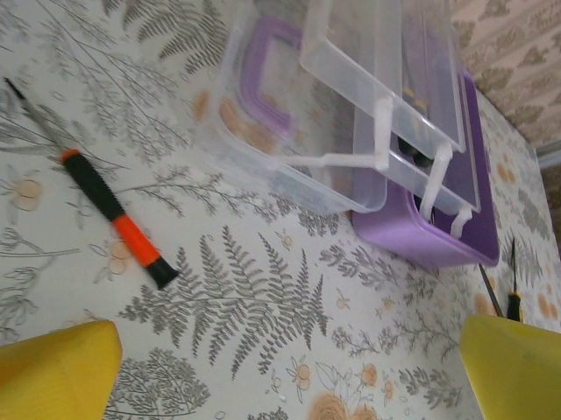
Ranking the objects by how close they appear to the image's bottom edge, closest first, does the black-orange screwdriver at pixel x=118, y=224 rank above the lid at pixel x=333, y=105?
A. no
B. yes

B

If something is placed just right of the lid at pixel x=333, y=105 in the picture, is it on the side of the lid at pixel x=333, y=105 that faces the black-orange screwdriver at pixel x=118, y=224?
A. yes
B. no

B

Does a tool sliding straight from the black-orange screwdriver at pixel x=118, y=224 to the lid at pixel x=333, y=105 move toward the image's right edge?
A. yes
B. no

A

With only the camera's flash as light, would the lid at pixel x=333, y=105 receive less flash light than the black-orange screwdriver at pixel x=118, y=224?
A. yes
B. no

A

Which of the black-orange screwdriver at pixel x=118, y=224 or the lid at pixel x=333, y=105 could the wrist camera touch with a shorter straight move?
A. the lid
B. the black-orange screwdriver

B

